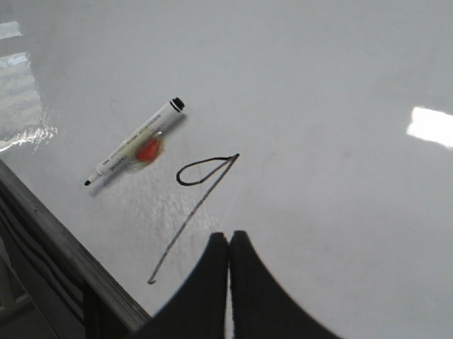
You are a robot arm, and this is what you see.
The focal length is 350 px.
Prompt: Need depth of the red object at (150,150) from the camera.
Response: 14.8 inches.

